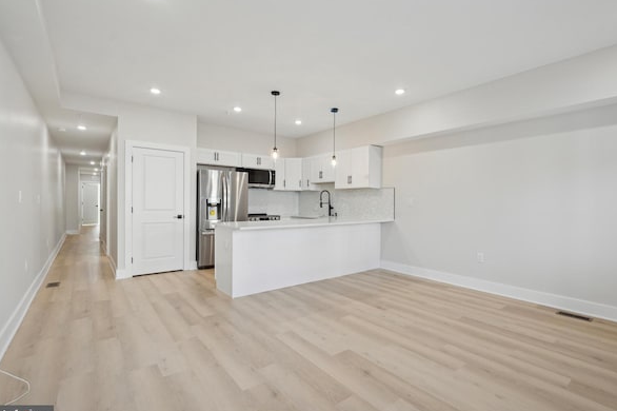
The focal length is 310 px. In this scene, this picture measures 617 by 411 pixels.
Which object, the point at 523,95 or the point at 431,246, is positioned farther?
the point at 431,246

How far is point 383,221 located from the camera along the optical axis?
17.2ft

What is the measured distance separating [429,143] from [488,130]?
34.8 inches

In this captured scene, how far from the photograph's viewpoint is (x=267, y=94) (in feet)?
14.1

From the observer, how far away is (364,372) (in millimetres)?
2100

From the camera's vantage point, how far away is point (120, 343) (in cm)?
257

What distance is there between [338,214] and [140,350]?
447cm

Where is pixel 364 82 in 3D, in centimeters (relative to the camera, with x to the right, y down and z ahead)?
(72, -156, 387)

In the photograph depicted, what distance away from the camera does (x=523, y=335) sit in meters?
2.70

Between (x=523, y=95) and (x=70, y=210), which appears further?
(x=70, y=210)

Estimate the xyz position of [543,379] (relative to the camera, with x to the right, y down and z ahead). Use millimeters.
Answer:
(1588, 1174, 2013)

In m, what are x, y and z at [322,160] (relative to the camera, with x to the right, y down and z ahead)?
(0.30, -0.92, 6.26)

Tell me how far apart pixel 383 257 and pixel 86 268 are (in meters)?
5.20

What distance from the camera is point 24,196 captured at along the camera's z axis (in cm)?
343

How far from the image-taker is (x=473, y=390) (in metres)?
1.90

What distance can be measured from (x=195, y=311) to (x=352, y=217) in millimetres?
3535

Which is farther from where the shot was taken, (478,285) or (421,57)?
(478,285)

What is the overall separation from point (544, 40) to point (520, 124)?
3.88ft

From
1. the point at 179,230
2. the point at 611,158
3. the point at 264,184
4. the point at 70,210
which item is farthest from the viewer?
the point at 70,210

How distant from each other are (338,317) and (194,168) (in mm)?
3615

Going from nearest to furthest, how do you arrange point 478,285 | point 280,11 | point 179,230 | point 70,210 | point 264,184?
point 280,11 → point 478,285 → point 179,230 → point 264,184 → point 70,210

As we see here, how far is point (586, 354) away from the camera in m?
2.36

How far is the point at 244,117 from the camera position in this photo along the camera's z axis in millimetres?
5483
